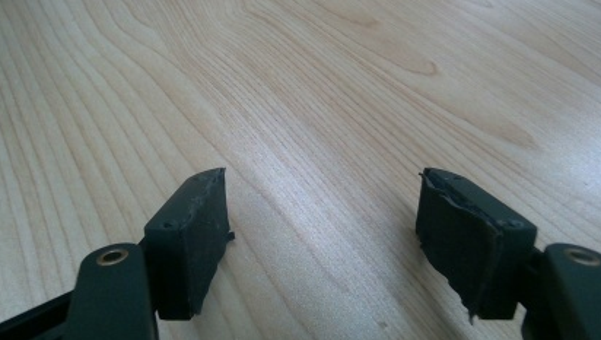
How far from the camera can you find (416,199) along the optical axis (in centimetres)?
11.2

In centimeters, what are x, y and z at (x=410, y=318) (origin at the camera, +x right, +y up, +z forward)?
(3.2, -4.4, 9.2)

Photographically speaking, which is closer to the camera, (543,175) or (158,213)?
(158,213)

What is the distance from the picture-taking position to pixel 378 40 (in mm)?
156

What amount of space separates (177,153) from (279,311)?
6.9 centimetres

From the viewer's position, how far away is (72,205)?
0.110 metres

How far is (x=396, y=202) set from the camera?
112mm

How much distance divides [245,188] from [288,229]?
0.022 meters

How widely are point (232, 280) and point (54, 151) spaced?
3.50 inches

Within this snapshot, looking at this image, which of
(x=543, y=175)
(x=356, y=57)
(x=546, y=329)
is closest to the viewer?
(x=546, y=329)

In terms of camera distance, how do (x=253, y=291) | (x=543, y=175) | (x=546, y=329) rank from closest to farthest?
(x=546, y=329), (x=253, y=291), (x=543, y=175)

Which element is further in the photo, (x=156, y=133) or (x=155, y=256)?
(x=156, y=133)

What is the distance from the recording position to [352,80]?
14.2cm

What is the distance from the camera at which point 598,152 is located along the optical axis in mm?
123

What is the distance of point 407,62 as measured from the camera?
5.85 inches

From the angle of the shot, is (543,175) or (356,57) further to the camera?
(356,57)

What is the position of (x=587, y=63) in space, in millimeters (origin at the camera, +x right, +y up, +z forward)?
(133, 50, 149)

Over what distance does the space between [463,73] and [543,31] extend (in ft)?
0.189

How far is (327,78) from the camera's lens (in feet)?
0.468

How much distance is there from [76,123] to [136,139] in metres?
0.028

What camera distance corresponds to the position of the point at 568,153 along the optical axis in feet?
0.403

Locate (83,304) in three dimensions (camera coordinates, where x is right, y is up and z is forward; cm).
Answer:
(-3.5, -2.1, 4.9)

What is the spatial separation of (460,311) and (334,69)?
0.107 metres
